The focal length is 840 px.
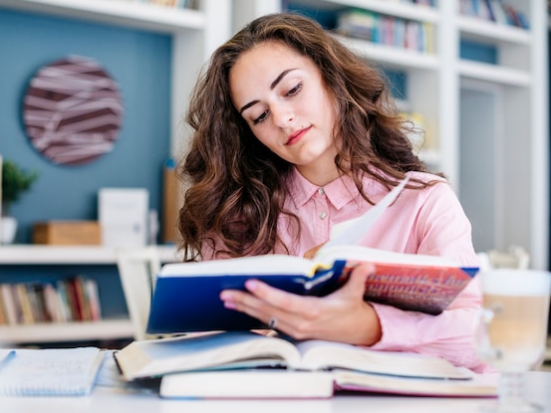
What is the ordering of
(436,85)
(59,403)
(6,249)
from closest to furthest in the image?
(59,403)
(6,249)
(436,85)

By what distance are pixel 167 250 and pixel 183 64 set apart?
95 centimetres

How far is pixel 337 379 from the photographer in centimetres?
99

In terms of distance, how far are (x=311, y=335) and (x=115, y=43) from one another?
317cm

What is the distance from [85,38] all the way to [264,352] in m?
3.19

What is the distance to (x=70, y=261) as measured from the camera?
353 centimetres

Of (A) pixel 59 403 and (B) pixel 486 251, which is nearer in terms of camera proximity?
(A) pixel 59 403

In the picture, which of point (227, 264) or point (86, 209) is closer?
point (227, 264)

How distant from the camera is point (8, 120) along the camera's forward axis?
3732 millimetres

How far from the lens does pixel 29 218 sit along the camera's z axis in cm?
375

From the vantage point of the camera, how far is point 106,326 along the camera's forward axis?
12.0 feet

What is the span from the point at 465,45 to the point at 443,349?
15.5 feet

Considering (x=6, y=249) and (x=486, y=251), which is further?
(x=486, y=251)

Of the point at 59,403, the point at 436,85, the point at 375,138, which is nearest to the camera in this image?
the point at 59,403

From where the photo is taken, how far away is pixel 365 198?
173cm

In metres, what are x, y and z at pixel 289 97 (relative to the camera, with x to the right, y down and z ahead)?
(0.03, -0.22, 1.69)

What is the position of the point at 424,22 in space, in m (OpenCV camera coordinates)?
(0.88, -1.08, 4.96)

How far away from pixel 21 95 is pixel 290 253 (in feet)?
7.75

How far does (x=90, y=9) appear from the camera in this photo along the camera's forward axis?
3655 mm

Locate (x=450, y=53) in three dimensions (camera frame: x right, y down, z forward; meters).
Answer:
(1.04, -0.91, 5.00)

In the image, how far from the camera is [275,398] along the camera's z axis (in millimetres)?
987

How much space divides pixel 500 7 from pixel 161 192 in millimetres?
2771

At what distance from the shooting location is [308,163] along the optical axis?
1.80 meters
